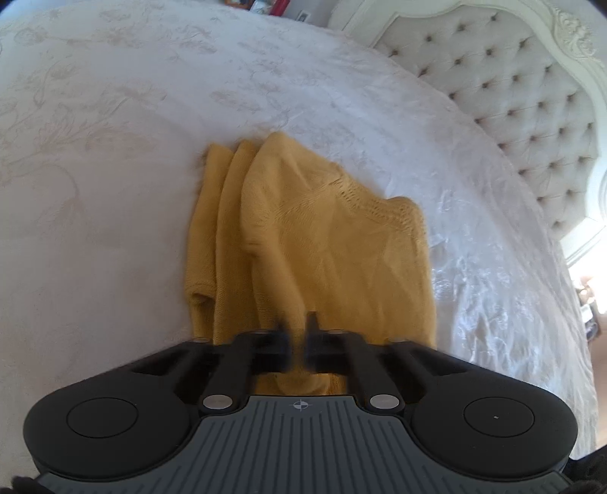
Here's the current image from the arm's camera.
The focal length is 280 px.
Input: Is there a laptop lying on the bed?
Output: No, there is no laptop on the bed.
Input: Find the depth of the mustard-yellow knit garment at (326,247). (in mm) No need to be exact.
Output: 193 millimeters or so.
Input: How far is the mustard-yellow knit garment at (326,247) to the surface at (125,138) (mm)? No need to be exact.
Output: Approximately 174 millimeters.
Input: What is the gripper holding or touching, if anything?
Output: A mustard-yellow knit garment
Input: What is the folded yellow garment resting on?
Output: The folded yellow garment is on a bed with a pale, shiny cover.
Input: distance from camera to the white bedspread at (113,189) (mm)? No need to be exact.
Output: Somewhere near 152 millimeters.
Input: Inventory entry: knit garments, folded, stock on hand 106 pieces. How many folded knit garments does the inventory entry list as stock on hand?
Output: The entry lists 106 pieces on hand.
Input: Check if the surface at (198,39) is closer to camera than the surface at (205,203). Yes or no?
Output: no
